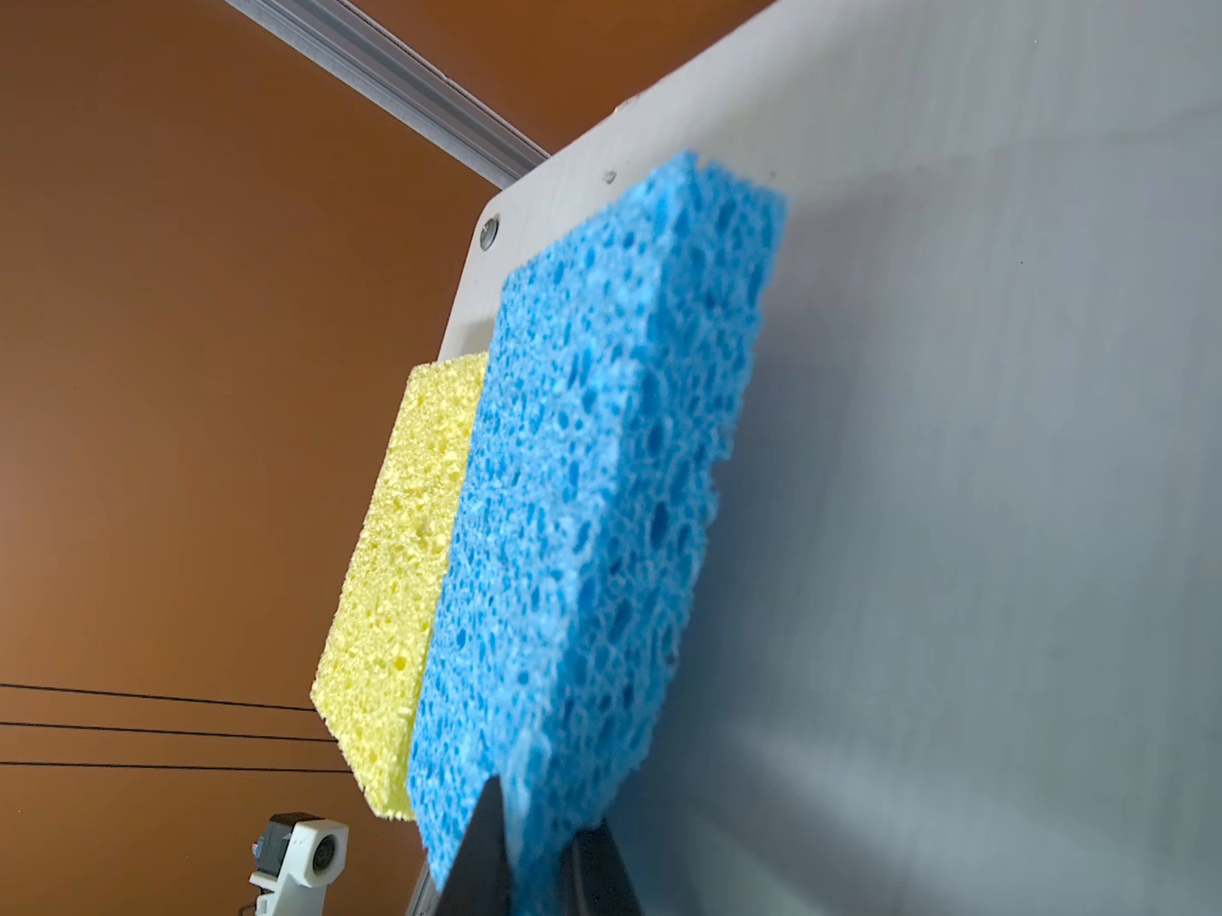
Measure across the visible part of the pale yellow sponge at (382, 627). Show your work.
Physical size ~ 12.7 cm
Edges: (358, 782), (425, 365)
Apparent size = sqrt((425 - 358)**2 + (782 - 365)**2) = 422 px
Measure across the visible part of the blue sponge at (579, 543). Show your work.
Physical size ~ 8.7 cm
Edges: (509, 860), (663, 166)
Apparent size = sqrt((663 - 509)**2 + (860 - 166)**2) = 711 px
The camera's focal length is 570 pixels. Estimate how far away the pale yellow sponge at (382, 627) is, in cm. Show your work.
Distance from the camera = focal length * physical size / apparent size = 570 * 12.7 / 422 = 17.2 cm
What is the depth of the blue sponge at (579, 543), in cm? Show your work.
Distance from the camera = focal length * physical size / apparent size = 570 * 8.7 / 711 = 7.0 cm
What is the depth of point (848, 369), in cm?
9.0
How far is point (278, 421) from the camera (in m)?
0.58
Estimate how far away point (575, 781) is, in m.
0.07
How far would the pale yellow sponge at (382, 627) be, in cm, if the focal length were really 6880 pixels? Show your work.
Distance from the camera = focal length * physical size / apparent size = 6880 * 12.7 / 422 = 207.1 cm
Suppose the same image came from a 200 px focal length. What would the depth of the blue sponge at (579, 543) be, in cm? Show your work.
Distance from the camera = focal length * physical size / apparent size = 200 * 8.7 / 711 = 2.4 cm
